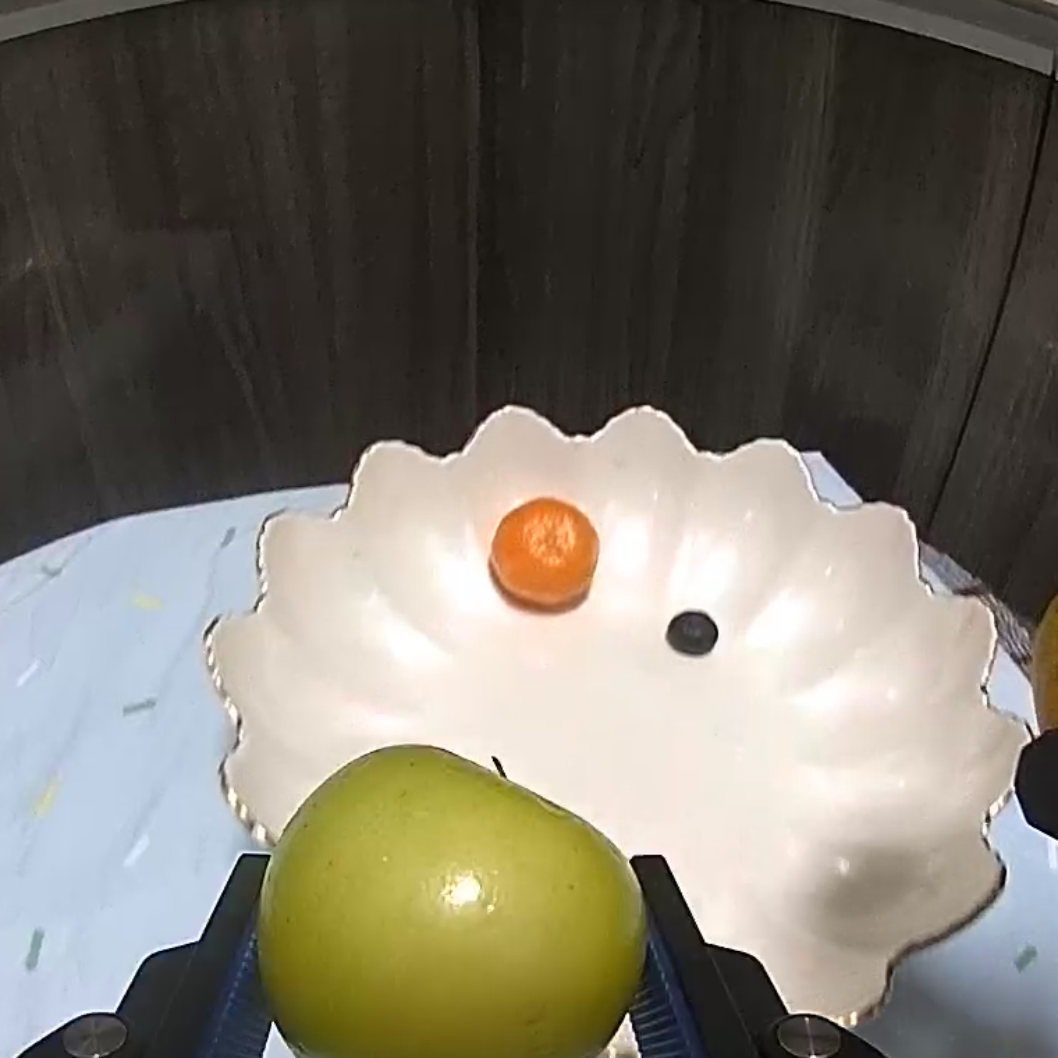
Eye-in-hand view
1. The dark berry near (691, 629) is how far from the camera?
~0.352m
2. Give a pixel on the green apple, and its distance along the optical axis in m.
(447, 938), 0.080m
